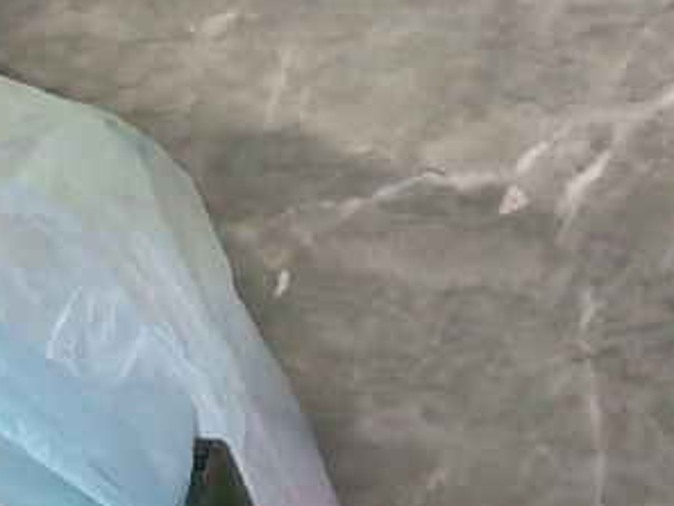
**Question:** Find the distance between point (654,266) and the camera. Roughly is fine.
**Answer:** 28 cm.

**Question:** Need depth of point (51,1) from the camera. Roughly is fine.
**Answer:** About 34 cm from the camera.

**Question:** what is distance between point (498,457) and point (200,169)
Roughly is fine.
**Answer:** That's roughly 13 cm.

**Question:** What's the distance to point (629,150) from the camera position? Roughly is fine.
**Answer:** About 28 cm from the camera.

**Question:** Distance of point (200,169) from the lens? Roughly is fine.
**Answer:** 32 cm, roughly.

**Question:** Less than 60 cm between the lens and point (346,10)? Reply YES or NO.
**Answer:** YES

